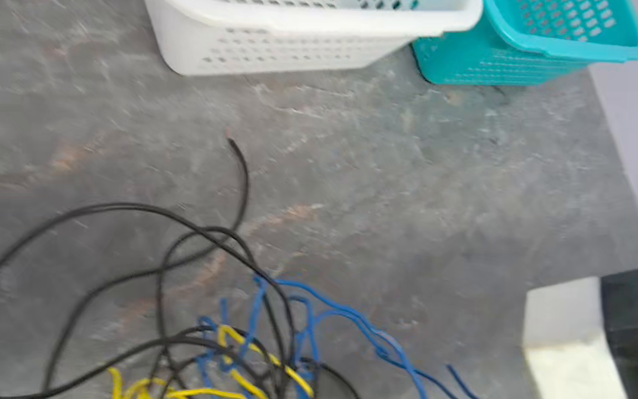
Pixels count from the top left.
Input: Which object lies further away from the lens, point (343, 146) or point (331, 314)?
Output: Point (343, 146) is farther.
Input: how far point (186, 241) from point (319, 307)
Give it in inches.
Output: I'd say 4 in.
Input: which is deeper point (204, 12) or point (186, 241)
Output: My answer is point (186, 241).
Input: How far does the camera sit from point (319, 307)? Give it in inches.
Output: I'd estimate 13 in.
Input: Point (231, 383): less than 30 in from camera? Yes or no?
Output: Yes.
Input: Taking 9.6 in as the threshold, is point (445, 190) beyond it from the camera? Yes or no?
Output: Yes.
